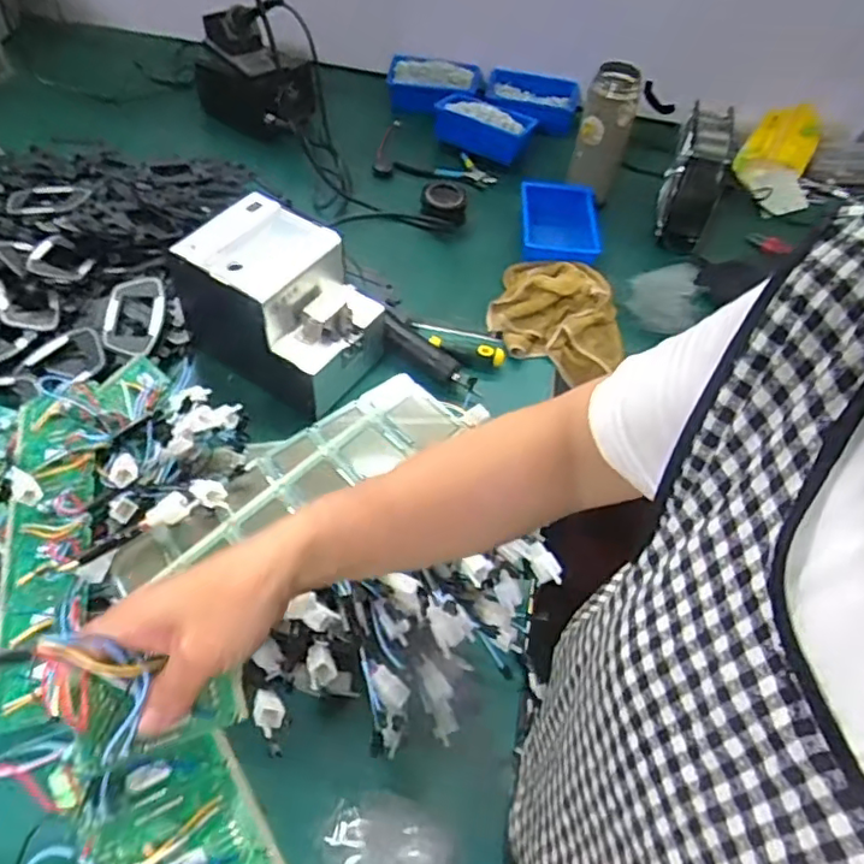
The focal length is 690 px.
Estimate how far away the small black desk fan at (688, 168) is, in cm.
96.3
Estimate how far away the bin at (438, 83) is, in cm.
113.9
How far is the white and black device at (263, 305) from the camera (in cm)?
72.7
